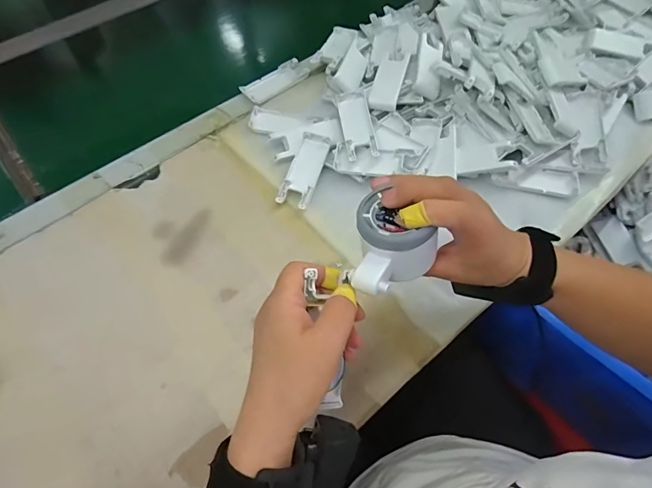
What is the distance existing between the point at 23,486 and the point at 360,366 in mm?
313

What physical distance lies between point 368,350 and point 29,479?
1.058 feet

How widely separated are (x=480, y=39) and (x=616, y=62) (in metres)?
0.195

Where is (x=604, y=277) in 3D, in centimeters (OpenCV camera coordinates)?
(22.6, 2.8, 33.3)

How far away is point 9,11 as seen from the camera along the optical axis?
113.9 cm

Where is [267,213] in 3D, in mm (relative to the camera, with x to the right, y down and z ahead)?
(-72, -38, 504)

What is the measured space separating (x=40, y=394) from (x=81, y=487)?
0.097 metres

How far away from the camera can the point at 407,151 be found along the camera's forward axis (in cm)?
50.8

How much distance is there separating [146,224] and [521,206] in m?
0.460

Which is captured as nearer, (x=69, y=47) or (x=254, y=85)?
(x=254, y=85)

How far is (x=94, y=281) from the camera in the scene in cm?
45.3

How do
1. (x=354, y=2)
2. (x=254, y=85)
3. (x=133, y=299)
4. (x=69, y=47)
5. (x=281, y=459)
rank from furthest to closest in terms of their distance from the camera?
(x=354, y=2) → (x=69, y=47) → (x=254, y=85) → (x=133, y=299) → (x=281, y=459)

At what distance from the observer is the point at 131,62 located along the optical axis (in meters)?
0.984

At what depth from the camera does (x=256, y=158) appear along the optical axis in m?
0.537

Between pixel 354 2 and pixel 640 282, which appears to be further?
pixel 354 2

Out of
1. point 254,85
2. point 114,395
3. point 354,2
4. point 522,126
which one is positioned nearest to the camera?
point 114,395

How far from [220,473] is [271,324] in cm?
9.3

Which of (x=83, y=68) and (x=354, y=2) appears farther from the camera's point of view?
(x=354, y=2)

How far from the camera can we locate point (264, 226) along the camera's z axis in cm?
49.7

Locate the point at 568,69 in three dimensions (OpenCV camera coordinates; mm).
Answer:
(338, -244, 571)

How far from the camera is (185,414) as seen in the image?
1.294 feet

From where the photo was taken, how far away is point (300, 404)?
0.247 metres

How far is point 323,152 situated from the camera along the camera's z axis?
0.524 m
